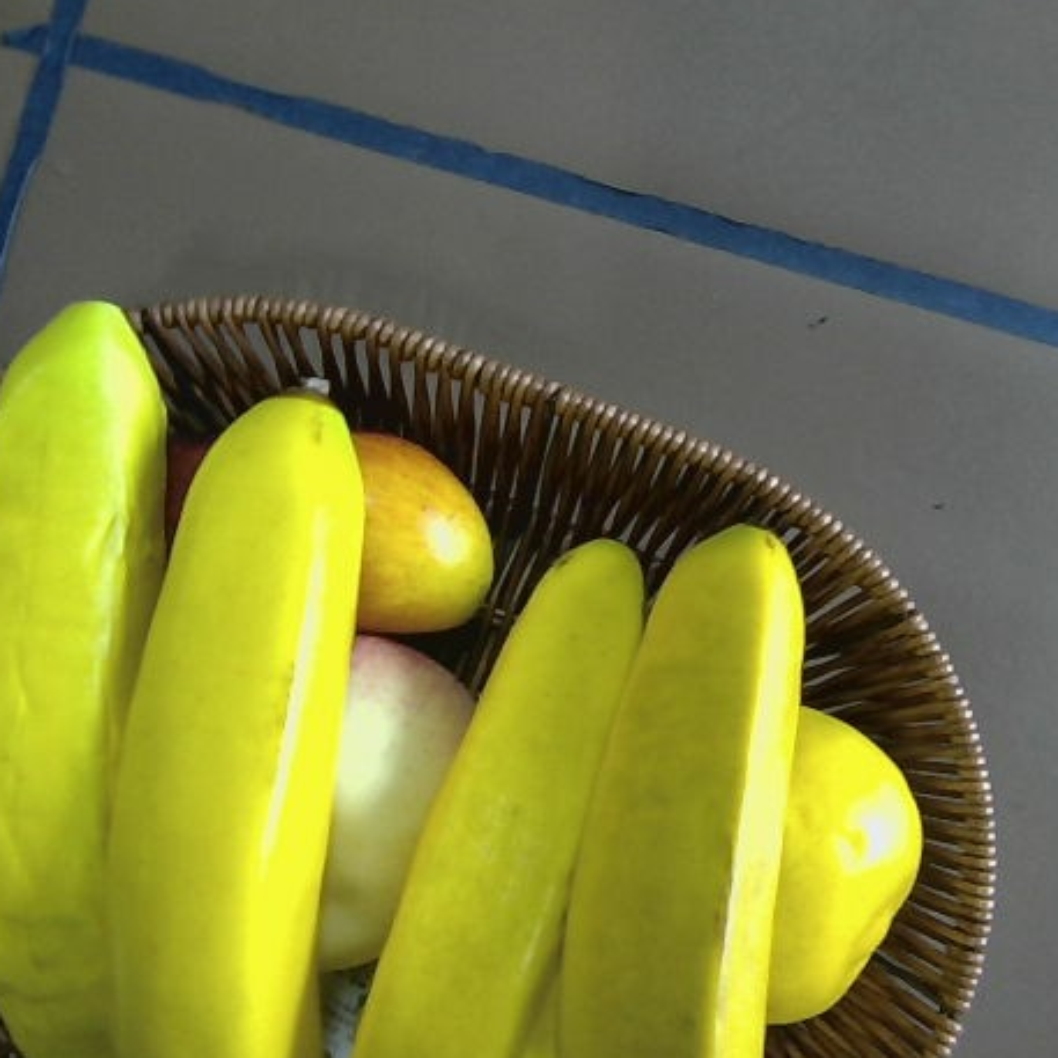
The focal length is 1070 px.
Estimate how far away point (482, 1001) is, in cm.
21.8
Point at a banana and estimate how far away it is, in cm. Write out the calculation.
Pixel: (225, 785)
Endpoints: (125, 741), (333, 754)
Apparent span = sqrt((333 - 125)^2 + (754 - 741)^2) = 208 px
Real span: about 4.0 cm
Distance = focal length * real span / apparent span = 1070 * 4.0 / 208 = 20.6 cm
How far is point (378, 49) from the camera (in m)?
0.318
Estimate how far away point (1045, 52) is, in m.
0.313
